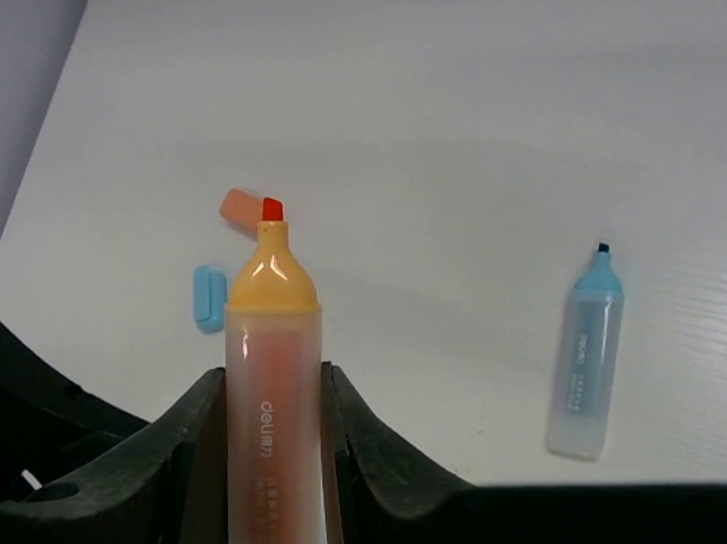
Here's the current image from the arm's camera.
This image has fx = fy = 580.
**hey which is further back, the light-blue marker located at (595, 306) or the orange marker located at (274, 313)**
The light-blue marker

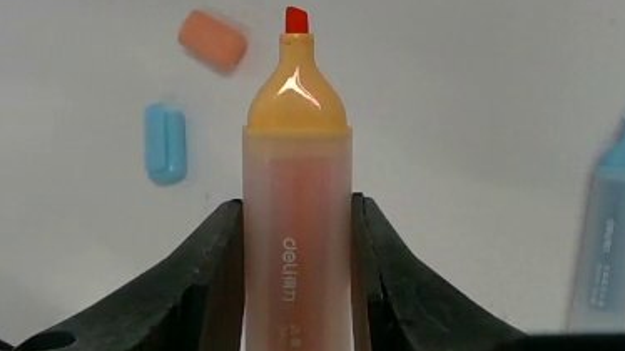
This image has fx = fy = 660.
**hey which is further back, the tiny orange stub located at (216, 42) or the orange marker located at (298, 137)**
The tiny orange stub

